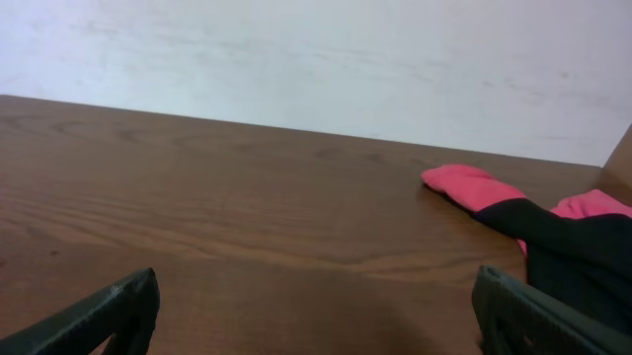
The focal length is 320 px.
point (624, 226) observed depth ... 14.5 inches
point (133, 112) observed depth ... 23.6 inches
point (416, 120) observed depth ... 22.6 inches
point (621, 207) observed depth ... 17.2 inches
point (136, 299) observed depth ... 3.4 inches
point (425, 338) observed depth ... 10.5 inches
